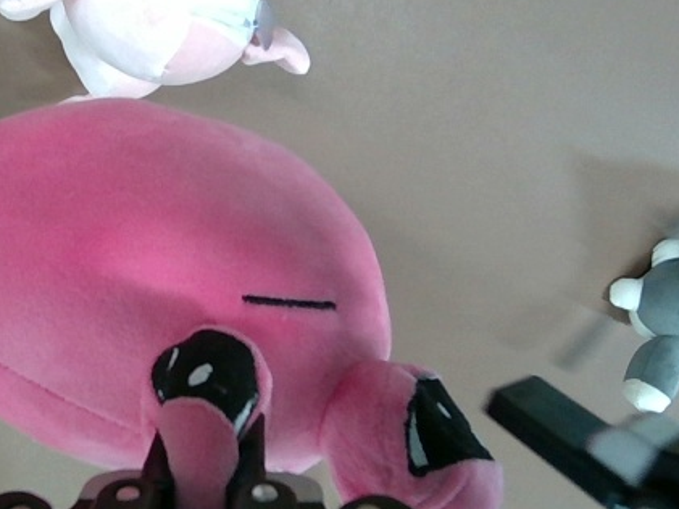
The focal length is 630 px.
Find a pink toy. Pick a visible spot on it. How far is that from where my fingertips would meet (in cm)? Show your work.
Where the fingertips would meet: pixel (210, 470), depth ≈ 16.4 cm
Pink toy: pixel (124, 271), depth ≈ 17.3 cm
Forward = object depth - fingertip depth = 17.3 - 16.4 = 0.9 cm
Right of the fingertips ≈ -2.4 cm
Down from the fingertips ≈ -5.2 cm
Straight-line distance = sqrt(forward^2 + right^2 + down^2) = sqrt(0.9^2 + (-2.4)^2 + (-5.2)^2) = 5.8 cm
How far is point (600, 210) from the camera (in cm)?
69.4
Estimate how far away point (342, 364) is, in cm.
17.5
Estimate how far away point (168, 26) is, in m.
0.308
